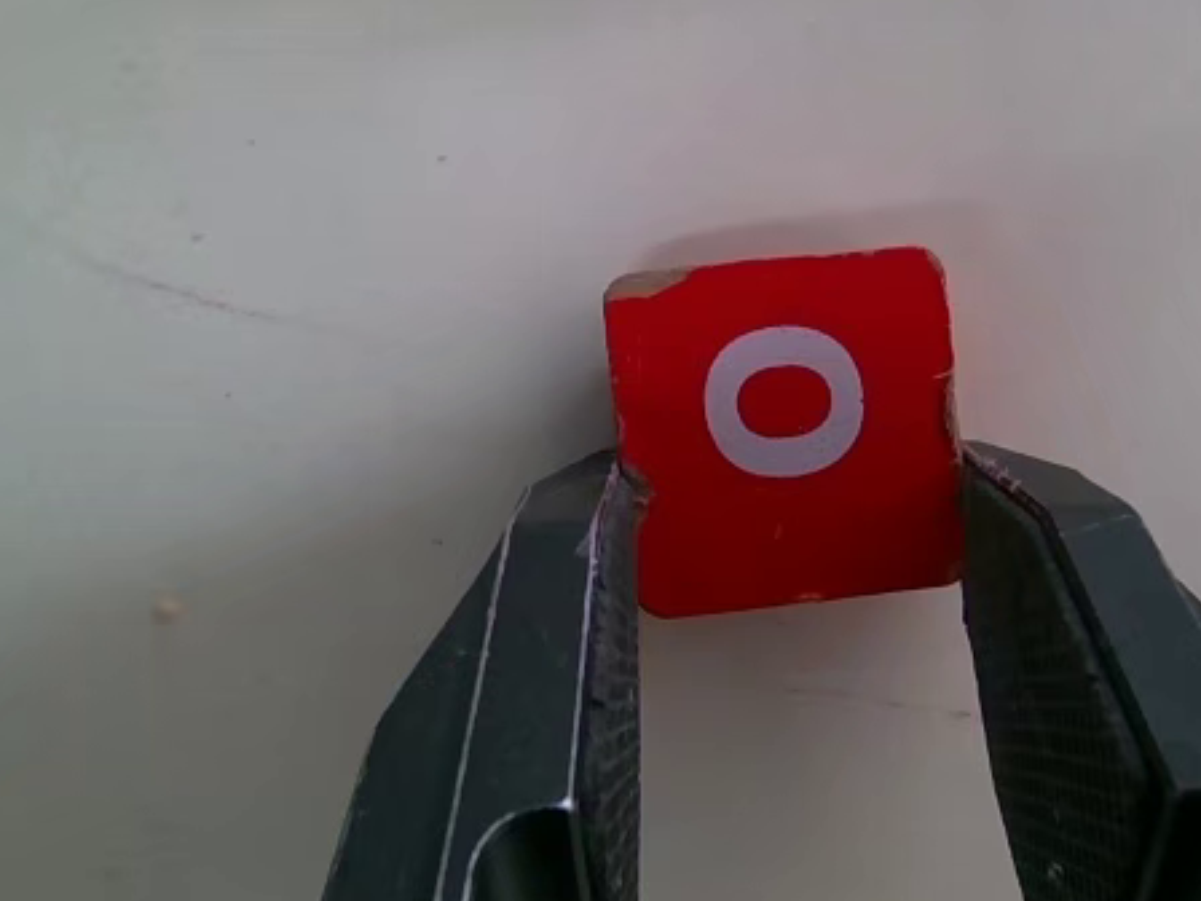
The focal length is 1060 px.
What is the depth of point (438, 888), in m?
0.056
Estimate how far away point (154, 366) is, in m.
0.107
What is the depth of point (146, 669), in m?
0.106
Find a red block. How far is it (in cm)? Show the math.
Pixel: (781, 384)
Edge pixels: (770, 262), (809, 600)
Size in the image = sqrt((809 - 770)**2 + (600 - 262)**2) = 340 px
Real size ~ 3.1 cm
Distance from the camera = focal length * real size / size in the image = 1060 * 3.1 / 340 = 9.7 cm
